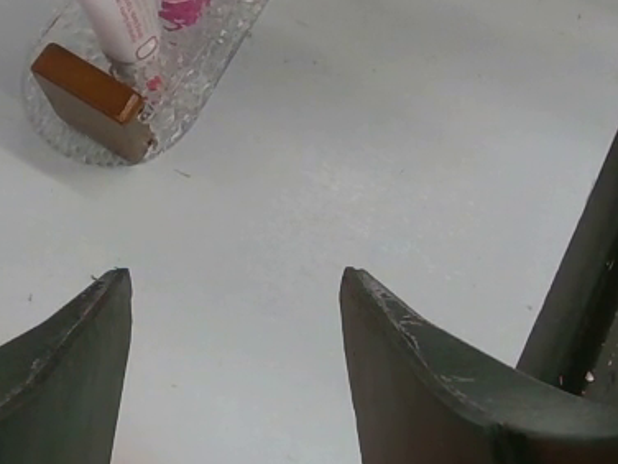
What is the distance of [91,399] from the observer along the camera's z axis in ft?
0.35

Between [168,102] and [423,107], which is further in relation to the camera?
[423,107]

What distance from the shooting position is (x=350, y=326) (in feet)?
0.45

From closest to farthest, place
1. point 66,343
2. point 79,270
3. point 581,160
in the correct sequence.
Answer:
point 66,343
point 79,270
point 581,160

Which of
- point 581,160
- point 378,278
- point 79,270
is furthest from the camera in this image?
point 581,160

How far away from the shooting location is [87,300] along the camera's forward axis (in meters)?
0.12

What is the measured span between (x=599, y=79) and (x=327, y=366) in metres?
0.27

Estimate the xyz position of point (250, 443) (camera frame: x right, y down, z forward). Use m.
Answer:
(-0.035, 0.122, 0.379)

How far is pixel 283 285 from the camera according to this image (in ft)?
1.30

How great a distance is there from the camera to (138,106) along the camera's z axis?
325 millimetres

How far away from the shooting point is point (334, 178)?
41.5 cm

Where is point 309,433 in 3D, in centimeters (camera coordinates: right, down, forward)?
(0.0, 11.8, 38.6)

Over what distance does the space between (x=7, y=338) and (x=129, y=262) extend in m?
0.08

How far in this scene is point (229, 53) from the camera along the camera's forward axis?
415 mm

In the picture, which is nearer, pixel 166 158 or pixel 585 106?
pixel 166 158

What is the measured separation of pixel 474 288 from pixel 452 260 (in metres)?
0.02

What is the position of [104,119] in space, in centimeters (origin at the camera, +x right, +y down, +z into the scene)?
(-11.0, -6.0, 33.3)

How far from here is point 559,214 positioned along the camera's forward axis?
1.431 feet

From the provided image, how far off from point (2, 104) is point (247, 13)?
0.17 m

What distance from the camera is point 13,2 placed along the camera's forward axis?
1.307ft

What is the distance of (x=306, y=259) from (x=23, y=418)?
0.33m

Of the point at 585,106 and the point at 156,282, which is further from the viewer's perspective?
the point at 585,106

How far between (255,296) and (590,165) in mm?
242
